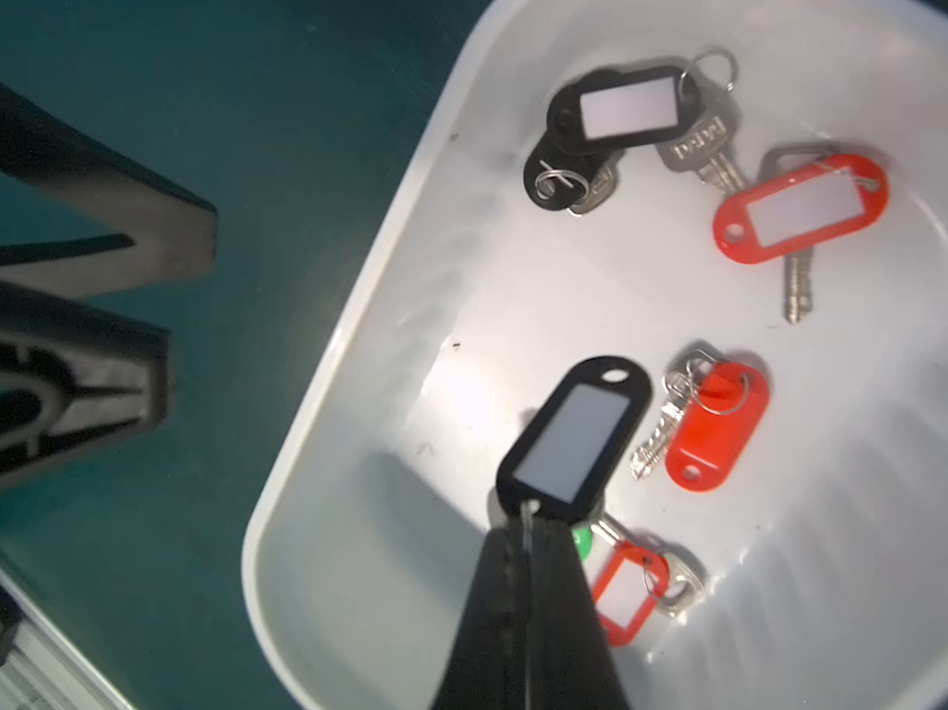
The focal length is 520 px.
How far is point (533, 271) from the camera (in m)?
0.188
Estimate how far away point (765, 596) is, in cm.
16.9
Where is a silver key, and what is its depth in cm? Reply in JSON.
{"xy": [784, 158], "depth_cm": 15.8}
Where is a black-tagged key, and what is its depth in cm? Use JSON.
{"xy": [616, 110], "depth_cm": 16.1}
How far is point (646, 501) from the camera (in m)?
0.192
